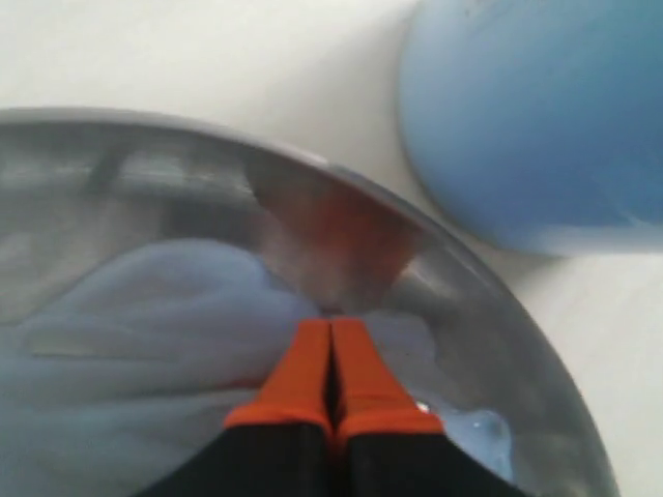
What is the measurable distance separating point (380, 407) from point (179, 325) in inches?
2.33

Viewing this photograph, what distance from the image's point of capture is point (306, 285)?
4.92 inches

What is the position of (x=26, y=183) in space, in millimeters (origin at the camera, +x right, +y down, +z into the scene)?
(-65, -9, 111)

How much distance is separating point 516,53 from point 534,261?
0.253 ft

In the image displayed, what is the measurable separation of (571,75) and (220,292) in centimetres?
8.6

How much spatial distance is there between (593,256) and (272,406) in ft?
0.378

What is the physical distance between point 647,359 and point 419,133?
0.103 meters

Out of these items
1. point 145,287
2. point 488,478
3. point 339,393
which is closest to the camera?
point 488,478

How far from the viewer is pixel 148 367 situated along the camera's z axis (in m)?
0.119

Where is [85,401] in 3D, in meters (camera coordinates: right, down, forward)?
(-0.055, 0.040, 0.117)

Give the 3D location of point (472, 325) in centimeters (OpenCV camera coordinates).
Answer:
(3.7, 2.6, 13.1)

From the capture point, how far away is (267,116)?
0.129 metres

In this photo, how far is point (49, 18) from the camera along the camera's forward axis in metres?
0.120

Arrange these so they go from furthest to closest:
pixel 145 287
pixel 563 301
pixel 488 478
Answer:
pixel 563 301
pixel 145 287
pixel 488 478

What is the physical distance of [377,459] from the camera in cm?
6.7

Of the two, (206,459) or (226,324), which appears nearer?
(206,459)

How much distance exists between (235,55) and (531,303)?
106mm

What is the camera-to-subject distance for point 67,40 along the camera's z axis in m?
0.120

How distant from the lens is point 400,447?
0.070 meters

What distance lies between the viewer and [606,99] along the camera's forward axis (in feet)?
0.241

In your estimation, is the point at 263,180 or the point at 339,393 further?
the point at 263,180

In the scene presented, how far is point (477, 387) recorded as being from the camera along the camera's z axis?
132 mm

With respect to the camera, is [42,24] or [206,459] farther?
[42,24]
